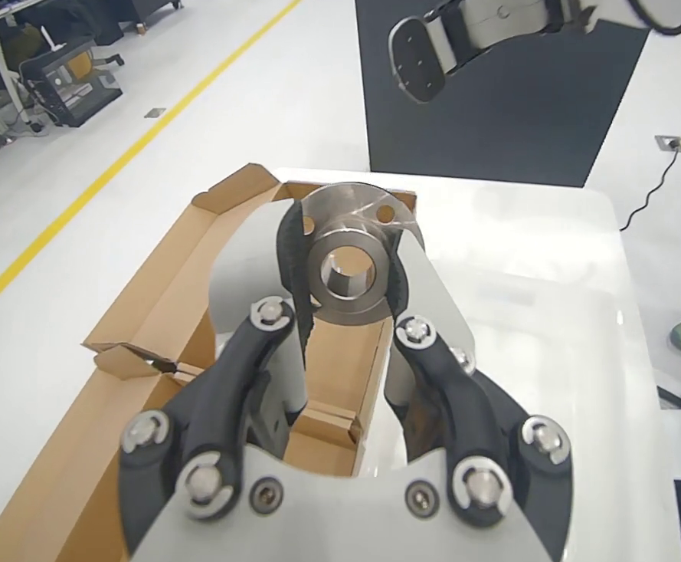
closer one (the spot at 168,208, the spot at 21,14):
The spot at 168,208
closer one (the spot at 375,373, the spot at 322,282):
The spot at 322,282
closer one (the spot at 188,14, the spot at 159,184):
The spot at 159,184
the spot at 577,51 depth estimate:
2.8 feet
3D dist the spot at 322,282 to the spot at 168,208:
6.1 feet
